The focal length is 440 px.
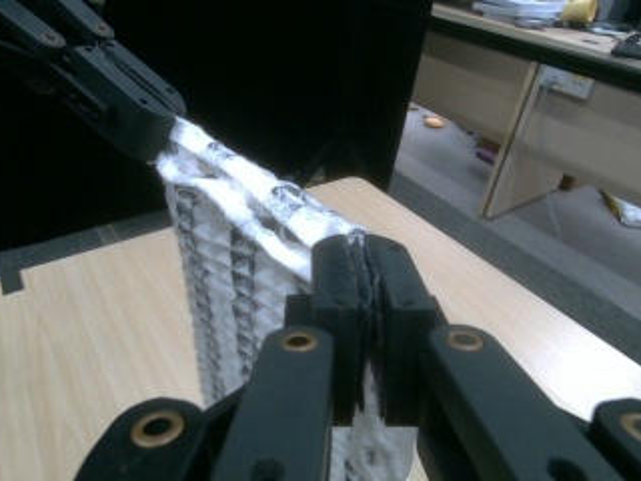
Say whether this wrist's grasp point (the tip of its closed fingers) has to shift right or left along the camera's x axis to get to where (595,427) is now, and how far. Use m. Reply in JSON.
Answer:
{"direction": "right", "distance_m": 0.029}

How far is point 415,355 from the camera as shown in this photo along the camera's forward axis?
79mm

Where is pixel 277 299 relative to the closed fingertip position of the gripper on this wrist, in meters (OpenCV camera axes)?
(-0.021, 0.010, 0.025)

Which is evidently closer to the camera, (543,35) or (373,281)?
(373,281)

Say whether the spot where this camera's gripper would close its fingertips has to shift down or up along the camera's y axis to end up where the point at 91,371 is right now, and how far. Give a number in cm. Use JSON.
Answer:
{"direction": "down", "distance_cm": 11.8}

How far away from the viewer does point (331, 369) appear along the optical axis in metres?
0.064

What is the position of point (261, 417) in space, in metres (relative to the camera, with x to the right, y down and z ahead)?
(-0.007, 0.022, 0.054)

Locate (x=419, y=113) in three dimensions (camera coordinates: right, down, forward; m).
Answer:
(0.653, -0.839, 2.879)

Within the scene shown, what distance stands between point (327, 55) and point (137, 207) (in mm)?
826

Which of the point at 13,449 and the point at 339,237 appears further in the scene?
the point at 13,449

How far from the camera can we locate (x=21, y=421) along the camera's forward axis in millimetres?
367

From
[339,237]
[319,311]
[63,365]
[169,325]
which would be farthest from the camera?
[169,325]

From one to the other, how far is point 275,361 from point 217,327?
0.117 m

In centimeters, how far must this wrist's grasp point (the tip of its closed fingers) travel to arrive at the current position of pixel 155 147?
9.3

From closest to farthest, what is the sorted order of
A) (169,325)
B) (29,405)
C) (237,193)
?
(237,193) → (29,405) → (169,325)

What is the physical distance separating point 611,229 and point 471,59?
99.3 centimetres

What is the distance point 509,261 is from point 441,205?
0.412 m

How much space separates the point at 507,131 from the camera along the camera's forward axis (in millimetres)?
1692

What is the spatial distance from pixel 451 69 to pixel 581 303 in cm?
104.9

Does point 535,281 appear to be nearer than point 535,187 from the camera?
Yes

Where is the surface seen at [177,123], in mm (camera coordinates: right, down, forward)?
(-52, -43, 157)

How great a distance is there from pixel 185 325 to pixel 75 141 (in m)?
1.013

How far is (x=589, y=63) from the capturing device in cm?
119.6

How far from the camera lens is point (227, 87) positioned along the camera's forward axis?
1330mm

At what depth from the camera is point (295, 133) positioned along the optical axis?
156.9cm

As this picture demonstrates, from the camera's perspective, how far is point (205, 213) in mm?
151

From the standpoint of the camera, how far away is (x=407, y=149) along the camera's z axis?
2.416m
